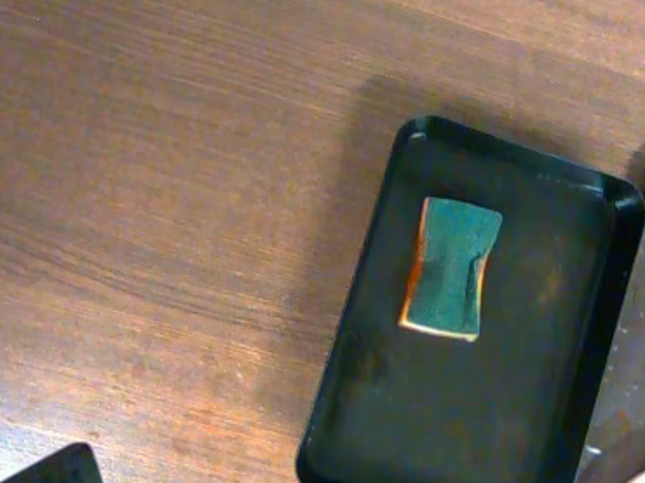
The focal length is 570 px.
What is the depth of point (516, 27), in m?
0.445
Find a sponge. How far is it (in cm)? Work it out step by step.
Pixel: (459, 225)
Opposite edges: (437, 333), (463, 203)
Size in pixels = √((463 - 437)² + (333 - 203)²) = 133 px
True size ≈ 9.4 cm
Depth = focal length · true size / size in pixels = 570 · 9.4 / 133 = 40.3 cm
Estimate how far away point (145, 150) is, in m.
0.414
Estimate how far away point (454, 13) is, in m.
0.441
